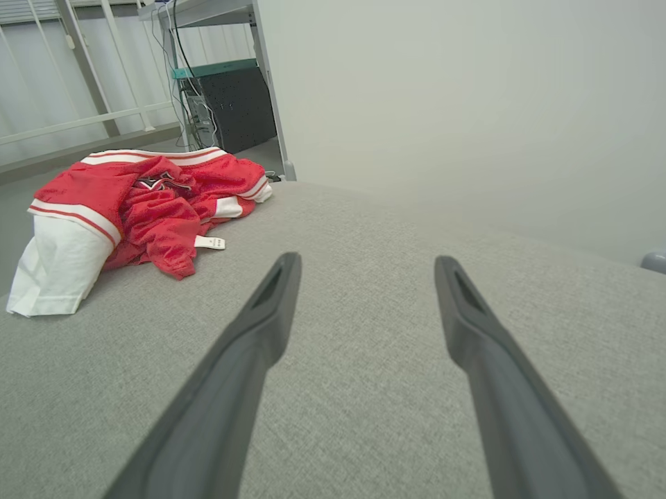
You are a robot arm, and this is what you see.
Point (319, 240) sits 390 millimetres from the camera.
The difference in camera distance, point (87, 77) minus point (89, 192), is 2210 millimetres.
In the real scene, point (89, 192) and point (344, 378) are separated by 323 millimetres, point to point.
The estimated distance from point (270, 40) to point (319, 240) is 803 millimetres.
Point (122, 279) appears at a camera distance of 376 millimetres.
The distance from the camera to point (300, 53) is 886 millimetres.
